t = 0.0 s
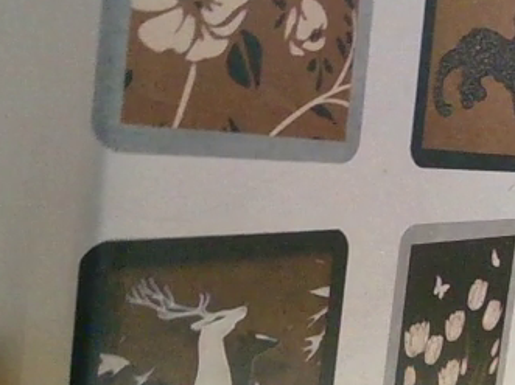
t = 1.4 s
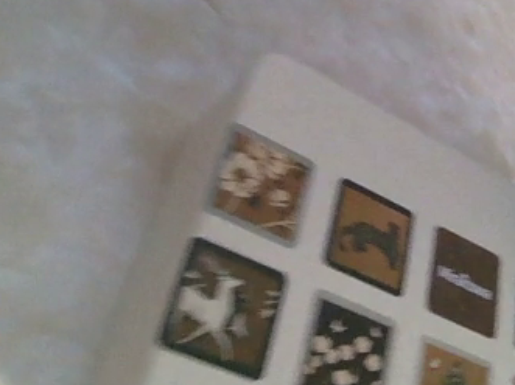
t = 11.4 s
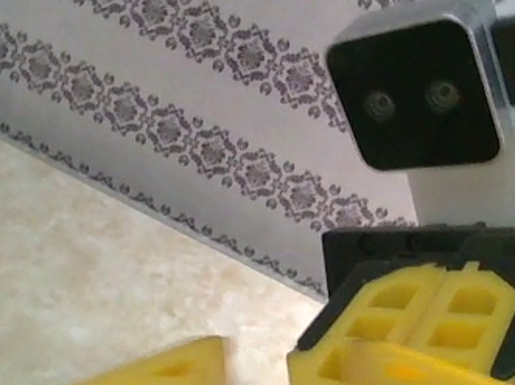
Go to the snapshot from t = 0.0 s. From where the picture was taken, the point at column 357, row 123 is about 8.6 centimeters away.
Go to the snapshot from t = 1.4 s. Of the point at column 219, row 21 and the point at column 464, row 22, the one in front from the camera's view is the point at column 219, row 21.
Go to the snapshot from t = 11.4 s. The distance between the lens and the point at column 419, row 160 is 17.1 centimeters.
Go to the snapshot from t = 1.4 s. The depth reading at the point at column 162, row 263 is 23.4 centimeters.
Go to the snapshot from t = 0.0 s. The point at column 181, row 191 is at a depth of 7.2 centimeters.
